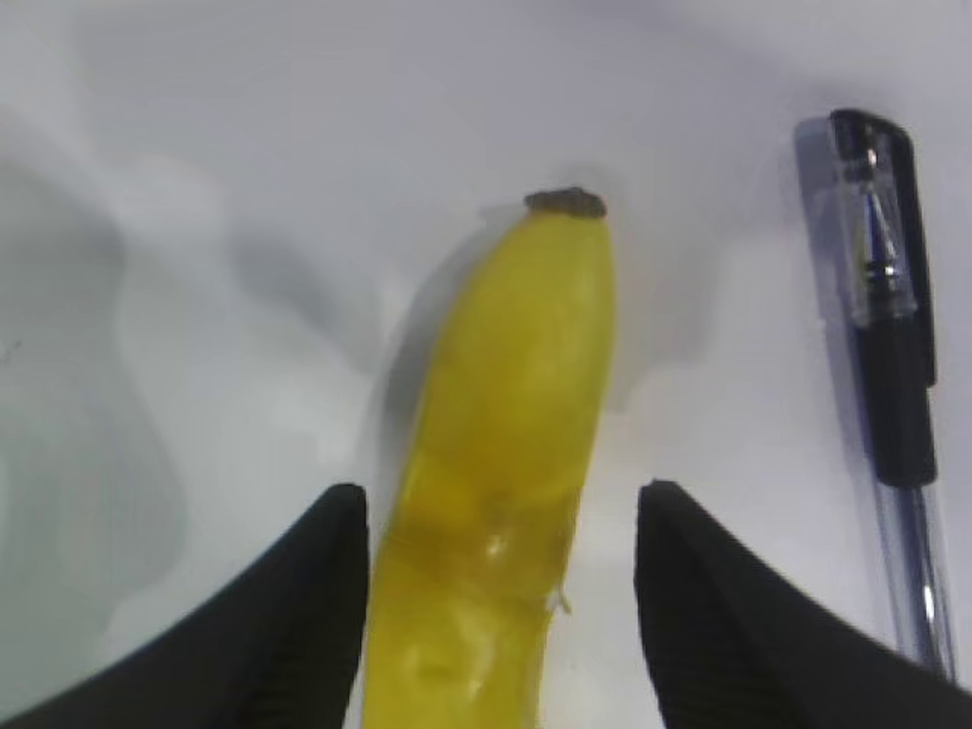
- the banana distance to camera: 125 millimeters
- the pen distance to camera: 136 millimeters
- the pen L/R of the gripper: right
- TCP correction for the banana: right: 1 millimeter; up: 9 millimeters
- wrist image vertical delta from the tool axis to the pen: up: 14 millimeters
